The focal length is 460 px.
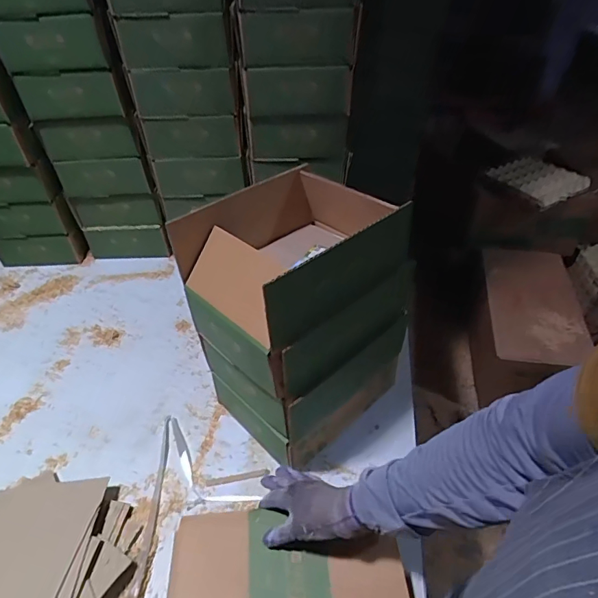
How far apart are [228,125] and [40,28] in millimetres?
364

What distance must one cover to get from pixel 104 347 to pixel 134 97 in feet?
1.652

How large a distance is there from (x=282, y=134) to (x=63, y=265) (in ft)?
2.122

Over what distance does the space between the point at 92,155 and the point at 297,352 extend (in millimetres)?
733

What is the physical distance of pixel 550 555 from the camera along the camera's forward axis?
26.1cm

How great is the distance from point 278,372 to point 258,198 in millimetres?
264

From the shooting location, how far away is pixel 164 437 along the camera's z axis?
29.84 inches

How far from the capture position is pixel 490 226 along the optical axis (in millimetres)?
1600

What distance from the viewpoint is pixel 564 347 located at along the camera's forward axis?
1.469 meters

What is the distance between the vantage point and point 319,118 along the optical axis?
2.891ft

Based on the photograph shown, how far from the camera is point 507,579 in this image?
11.81 inches

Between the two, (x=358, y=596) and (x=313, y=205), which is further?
(x=313, y=205)

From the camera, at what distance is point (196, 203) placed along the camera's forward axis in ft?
3.515

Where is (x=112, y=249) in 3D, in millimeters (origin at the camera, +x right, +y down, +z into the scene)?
(-470, -124, 1157)

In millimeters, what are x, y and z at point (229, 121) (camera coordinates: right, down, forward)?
(-141, -359, 928)

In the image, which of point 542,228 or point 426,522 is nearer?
point 426,522

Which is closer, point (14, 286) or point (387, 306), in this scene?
point (387, 306)

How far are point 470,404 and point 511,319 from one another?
43.4cm

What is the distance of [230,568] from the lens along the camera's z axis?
1.887 ft

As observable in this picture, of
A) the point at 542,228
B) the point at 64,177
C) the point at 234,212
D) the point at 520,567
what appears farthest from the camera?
the point at 542,228

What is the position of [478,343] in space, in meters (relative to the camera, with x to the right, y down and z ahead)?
(0.704, 0.174, 1.800)

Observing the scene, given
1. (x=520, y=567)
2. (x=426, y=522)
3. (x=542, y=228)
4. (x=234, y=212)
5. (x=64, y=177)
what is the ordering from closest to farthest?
(x=520, y=567) < (x=426, y=522) < (x=234, y=212) < (x=64, y=177) < (x=542, y=228)

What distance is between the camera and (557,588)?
0.245 m
